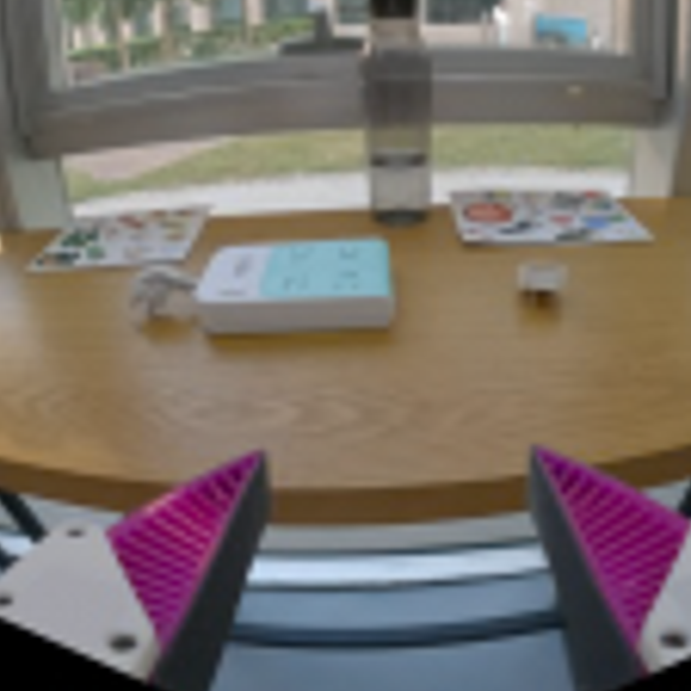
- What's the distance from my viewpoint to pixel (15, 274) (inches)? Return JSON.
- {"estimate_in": 21.6}
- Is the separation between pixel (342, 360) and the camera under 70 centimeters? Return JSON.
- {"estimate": true}
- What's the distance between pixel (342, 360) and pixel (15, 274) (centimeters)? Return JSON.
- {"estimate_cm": 42.7}
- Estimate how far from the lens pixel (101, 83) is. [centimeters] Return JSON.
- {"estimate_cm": 62.5}
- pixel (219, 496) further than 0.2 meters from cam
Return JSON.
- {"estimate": false}
